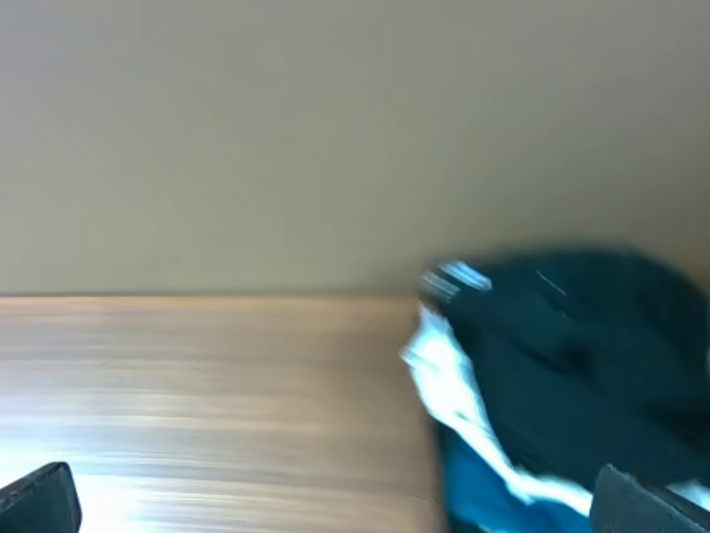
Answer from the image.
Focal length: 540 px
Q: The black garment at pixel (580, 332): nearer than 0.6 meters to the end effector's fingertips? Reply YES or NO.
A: YES
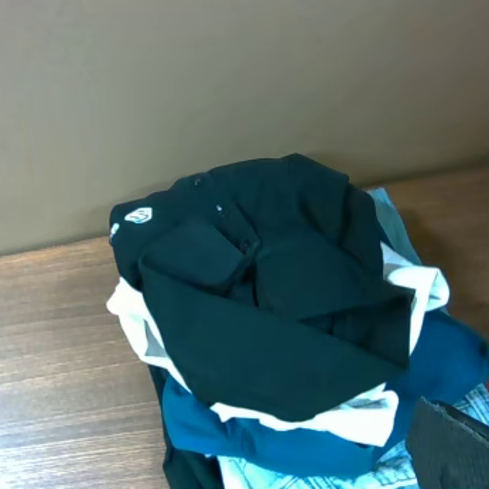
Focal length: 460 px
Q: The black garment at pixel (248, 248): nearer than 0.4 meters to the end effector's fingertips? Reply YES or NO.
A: YES
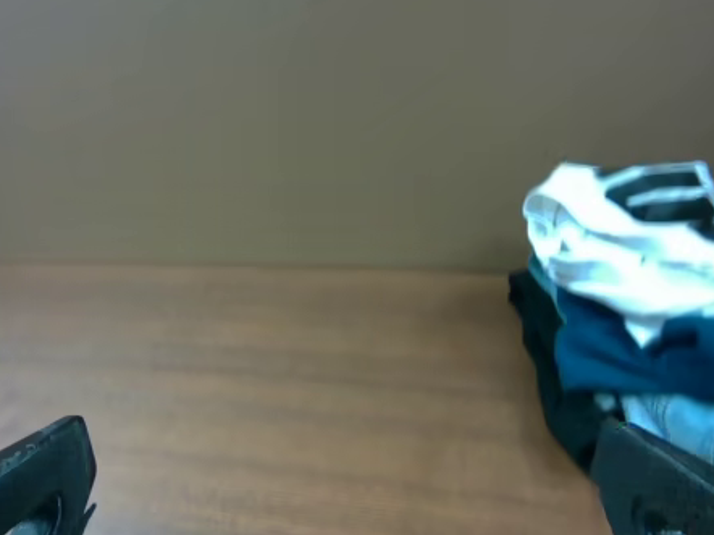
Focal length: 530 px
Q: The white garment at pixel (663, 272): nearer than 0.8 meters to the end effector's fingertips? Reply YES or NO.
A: YES
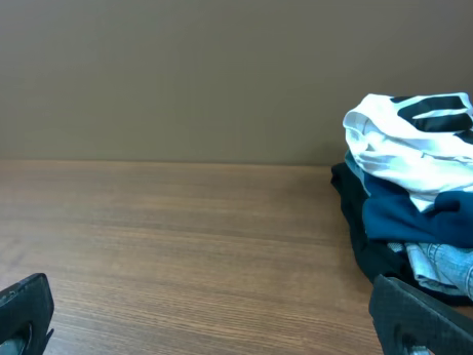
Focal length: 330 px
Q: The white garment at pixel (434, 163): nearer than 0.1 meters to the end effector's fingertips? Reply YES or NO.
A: NO
